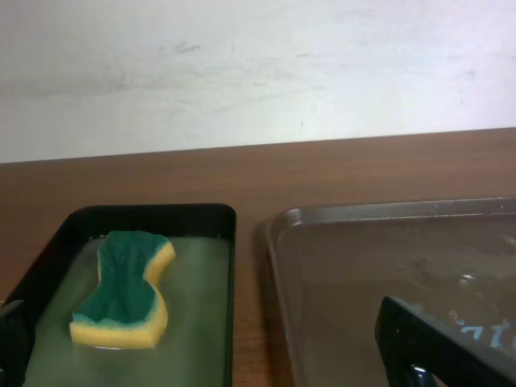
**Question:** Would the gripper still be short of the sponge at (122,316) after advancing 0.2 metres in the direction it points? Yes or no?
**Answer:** no

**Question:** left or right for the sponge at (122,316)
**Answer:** left

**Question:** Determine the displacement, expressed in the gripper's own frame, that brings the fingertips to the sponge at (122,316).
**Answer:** 0.068 metres left, 0.138 metres down, 0.136 metres forward

